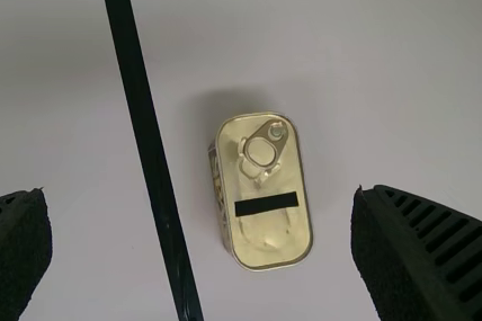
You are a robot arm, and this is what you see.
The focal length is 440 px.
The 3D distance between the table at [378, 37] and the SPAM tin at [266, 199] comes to 178 millimetres.
